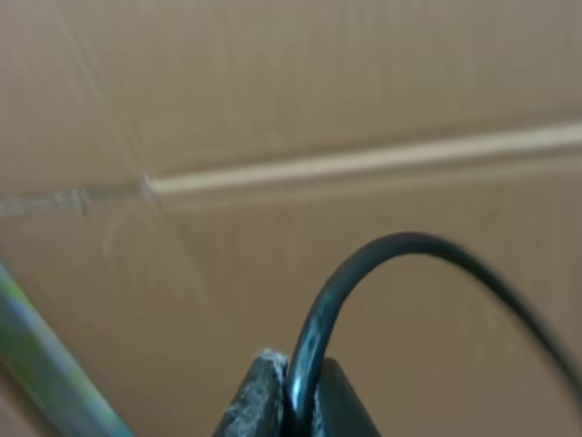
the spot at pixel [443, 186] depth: 28.9 cm.
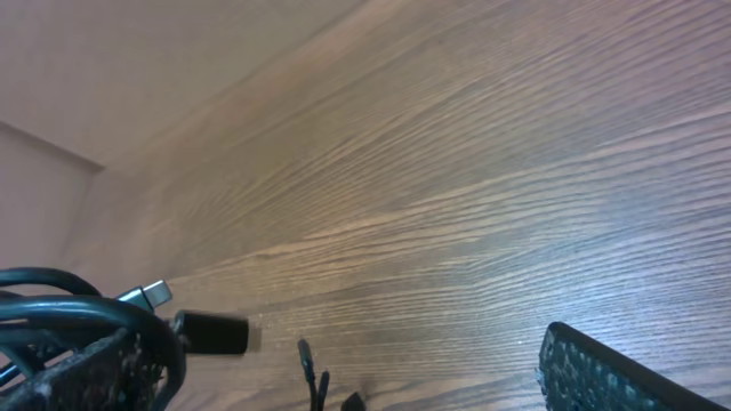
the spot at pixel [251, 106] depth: 64.4 cm.
